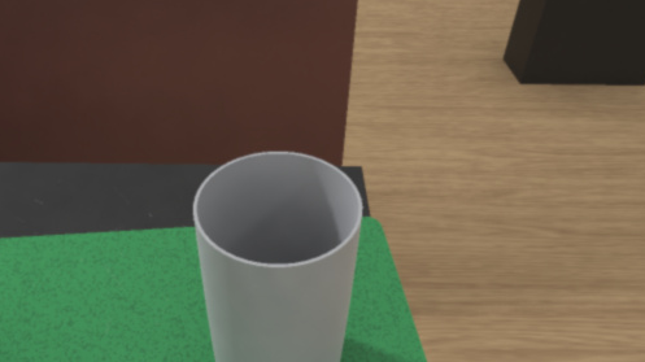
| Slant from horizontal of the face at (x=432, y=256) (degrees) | 0 deg |
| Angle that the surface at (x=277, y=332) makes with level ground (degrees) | 90 deg |
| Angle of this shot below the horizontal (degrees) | 40 deg |
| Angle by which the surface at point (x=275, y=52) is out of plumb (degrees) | 0 deg |
